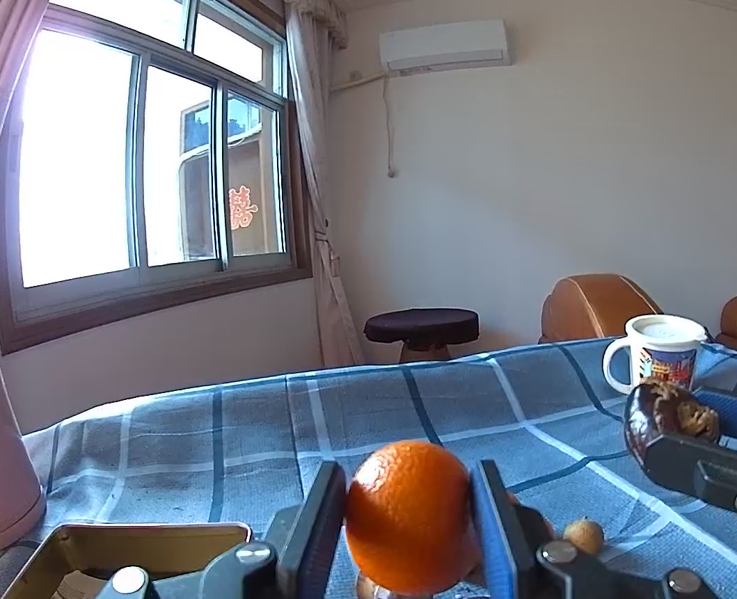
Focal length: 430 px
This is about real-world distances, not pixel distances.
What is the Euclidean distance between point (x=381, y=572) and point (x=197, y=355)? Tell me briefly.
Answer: The 3D distance between point (x=381, y=572) and point (x=197, y=355) comes to 160 centimetres.
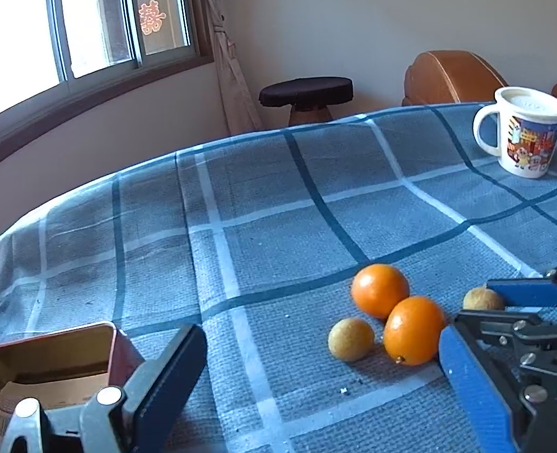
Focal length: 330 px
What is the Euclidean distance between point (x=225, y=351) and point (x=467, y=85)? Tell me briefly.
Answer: The 3D distance between point (x=225, y=351) and point (x=467, y=85) comes to 129 centimetres.
